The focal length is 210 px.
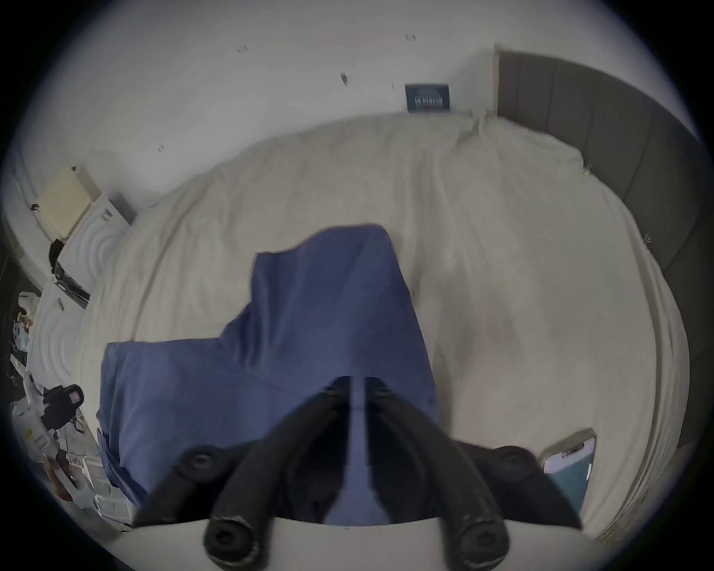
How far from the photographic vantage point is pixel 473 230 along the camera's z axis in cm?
21.5

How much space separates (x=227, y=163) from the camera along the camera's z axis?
2.106ft

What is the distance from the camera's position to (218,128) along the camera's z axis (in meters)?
0.631

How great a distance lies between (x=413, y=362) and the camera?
16.0 cm

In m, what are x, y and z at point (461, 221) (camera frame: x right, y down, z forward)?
(0.124, -0.077, 0.224)

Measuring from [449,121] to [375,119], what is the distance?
0.253 m

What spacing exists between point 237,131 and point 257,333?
952 millimetres

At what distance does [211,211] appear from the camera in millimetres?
399

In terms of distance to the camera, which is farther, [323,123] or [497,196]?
[323,123]

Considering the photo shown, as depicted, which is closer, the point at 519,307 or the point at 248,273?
the point at 519,307

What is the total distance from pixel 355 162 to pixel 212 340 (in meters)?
0.383

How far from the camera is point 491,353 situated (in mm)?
150

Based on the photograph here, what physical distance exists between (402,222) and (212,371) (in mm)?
279

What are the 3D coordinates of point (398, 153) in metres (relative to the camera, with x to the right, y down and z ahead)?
(0.082, -0.259, 0.357)

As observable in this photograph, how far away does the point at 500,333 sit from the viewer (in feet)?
0.512

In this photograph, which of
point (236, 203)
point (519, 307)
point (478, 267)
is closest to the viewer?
point (519, 307)

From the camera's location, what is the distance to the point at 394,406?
0.073m

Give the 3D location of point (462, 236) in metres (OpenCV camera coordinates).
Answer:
(0.117, -0.054, 0.212)

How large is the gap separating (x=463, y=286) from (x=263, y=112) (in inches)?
37.79

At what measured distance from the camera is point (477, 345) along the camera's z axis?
0.156 meters

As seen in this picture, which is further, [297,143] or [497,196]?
[297,143]

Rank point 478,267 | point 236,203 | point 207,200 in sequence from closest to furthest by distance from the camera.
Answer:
1. point 478,267
2. point 236,203
3. point 207,200

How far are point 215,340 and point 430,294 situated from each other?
9.54 inches
